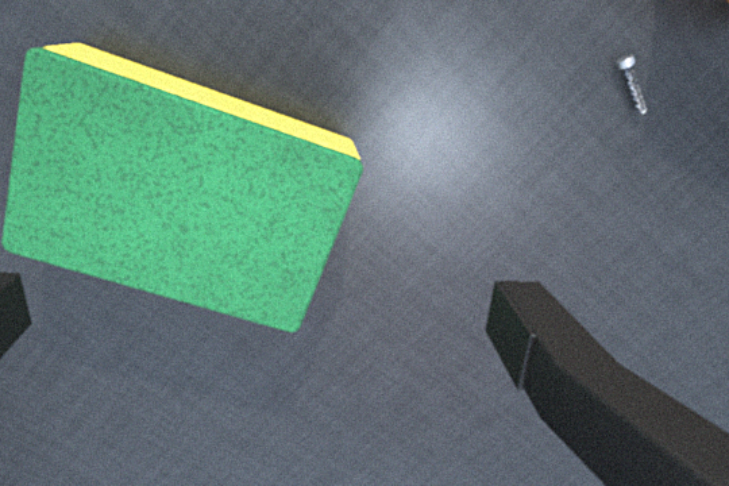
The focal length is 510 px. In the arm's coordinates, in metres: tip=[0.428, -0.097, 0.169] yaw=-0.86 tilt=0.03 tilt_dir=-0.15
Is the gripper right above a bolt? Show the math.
Bolt: pixel (632, 81)
Going straight down, the gripper lands at: (274, 197)
Offset right in the picture ≈ 0.131 m
Offset up in the picture ≈ 0.036 m
Picture right, in the arm's axes = (cos(yaw), sin(yaw)) = (cos(-0.86), sin(-0.86)) = (0.652, -0.758)
Picture up, in the arm's axes = (-sin(yaw), cos(yaw)) = (0.758, 0.652)
Move = offset right × picture right + offset up × picture up = 0.131 × (0.652, -0.758) + 0.036 × (0.758, 0.652) = (0.113, -0.076) m
Target = tip + move = (0.428, -0.097) + (0.113, -0.076) = (0.541, -0.173) m
Distance to move = √(0.113² + (-0.076)²) = 0.136 m
Lined up (within 0.02 m)? 0.136 ≥ 0.02, so no
